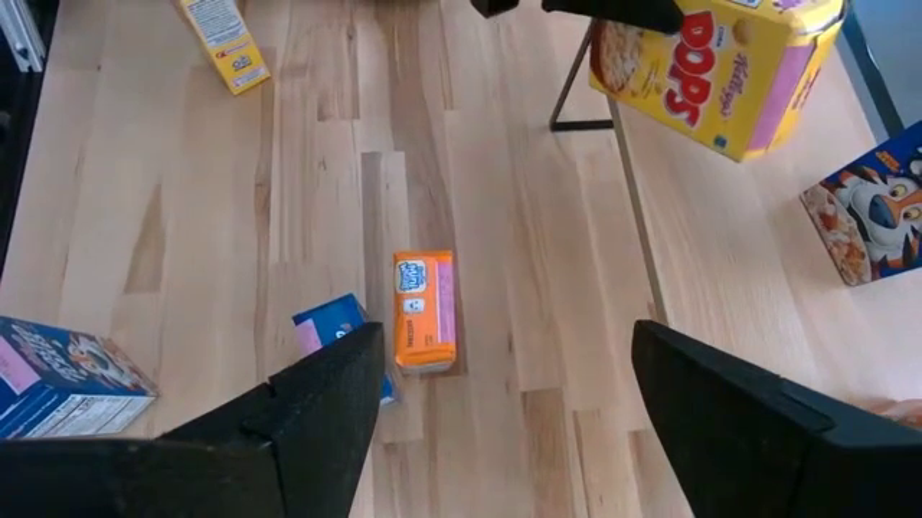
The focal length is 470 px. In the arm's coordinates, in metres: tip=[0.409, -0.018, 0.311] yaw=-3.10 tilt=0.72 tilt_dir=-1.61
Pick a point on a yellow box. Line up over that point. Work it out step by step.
Yellow box: at (718, 78)
Where the gripper would land: (458, 409)
Offset right in the image ≈ 0.123 m
Offset up in the image ≈ 0.151 m
Image right, in the arm's axes = (cos(yaw), sin(yaw)) = (cos(-3.10), sin(-3.10)) = (-0.999, -0.042)
Image up, in the arm's axes = (-sin(yaw), cos(yaw)) = (0.042, -0.999)
Move = offset right × image right + offset up × image up = 0.123 × (-0.999, -0.042) + 0.151 × (0.042, -0.999) = (-0.117, -0.156) m
Goal = tip + move = (0.409, -0.018) + (-0.117, -0.156) = (0.292, -0.174) m
Distance to move = √((-0.117)² + (-0.156)²) = 0.195 m
Lined up before moving (within 0.02 m)? 0.195 ≥ 0.02, so no
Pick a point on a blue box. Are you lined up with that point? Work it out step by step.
Blue box: at (334, 318)
Where the gripper would land: (458, 409)
Offset right in the image ≈ -0.085 m
Offset up in the image ≈ 0.050 m
Image right, in the arm's axes = (cos(yaw), sin(yaw)) = (cos(-3.10), sin(-3.10)) = (-0.999, -0.042)
Image up, in the arm's axes = (-sin(yaw), cos(yaw)) = (0.042, -0.999)
Move = offset right × image right + offset up × image up = -0.085 × (-0.999, -0.042) + 0.050 × (0.042, -0.999) = (0.087, -0.046) m
Goal = tip + move = (0.409, -0.018) + (0.087, -0.046) = (0.496, -0.064) m
Distance to move = √(0.087² + (-0.046)²) = 0.098 m
Lined up (within 0.02 m)? 0.098 ≥ 0.02, so no
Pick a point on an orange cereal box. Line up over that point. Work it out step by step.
Orange cereal box: at (424, 268)
Where the gripper would land: (458, 409)
Offset right in the image ≈ -0.029 m
Offset up in the image ≈ 0.084 m
Image right, in the arm's axes = (cos(yaw), sin(yaw)) = (cos(-3.10), sin(-3.10)) = (-0.999, -0.042)
Image up, in the arm's axes = (-sin(yaw), cos(yaw)) = (0.042, -0.999)
Move = offset right × image right + offset up × image up = -0.029 × (-0.999, -0.042) + 0.084 × (0.042, -0.999) = (0.032, -0.083) m
Goal = tip + move = (0.409, -0.018) + (0.032, -0.083) = (0.441, -0.101) m
Distance to move = √(0.032² + (-0.083)²) = 0.089 m
Lined up before moving (within 0.02 m)? 0.089 ≥ 0.02, so no
